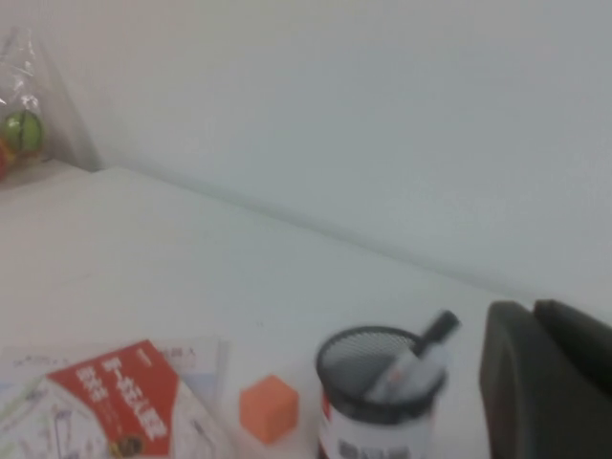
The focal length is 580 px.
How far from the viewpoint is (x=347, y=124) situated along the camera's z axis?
0.722 meters

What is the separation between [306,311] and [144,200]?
42.2 centimetres

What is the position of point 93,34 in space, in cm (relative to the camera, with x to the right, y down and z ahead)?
(-33.7, -33.1, 95.7)

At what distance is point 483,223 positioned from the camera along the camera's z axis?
26.50 inches

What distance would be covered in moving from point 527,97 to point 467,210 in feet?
0.497

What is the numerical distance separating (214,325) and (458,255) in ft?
1.015

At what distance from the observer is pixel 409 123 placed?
26.32 inches

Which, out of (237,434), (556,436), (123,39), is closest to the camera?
(556,436)

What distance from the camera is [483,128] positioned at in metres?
0.619

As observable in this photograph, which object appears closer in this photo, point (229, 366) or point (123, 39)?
point (229, 366)

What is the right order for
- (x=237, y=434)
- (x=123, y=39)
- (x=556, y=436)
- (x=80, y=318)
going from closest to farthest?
(x=556, y=436)
(x=237, y=434)
(x=80, y=318)
(x=123, y=39)

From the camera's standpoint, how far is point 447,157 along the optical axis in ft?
2.167

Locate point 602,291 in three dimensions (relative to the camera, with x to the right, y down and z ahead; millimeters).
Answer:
(326, 59, 623)

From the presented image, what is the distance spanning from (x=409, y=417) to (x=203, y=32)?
2.046 ft

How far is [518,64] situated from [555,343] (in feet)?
1.766

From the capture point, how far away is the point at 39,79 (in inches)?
43.60

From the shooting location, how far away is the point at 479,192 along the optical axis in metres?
0.658

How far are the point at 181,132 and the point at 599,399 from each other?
905 millimetres

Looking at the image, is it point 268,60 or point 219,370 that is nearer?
point 219,370

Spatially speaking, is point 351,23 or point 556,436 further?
point 351,23

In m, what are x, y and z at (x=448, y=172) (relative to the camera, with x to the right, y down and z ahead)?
(0.173, -0.073, 0.669)

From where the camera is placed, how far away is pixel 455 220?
2.276 feet

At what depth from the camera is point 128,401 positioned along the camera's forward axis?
19.72 inches
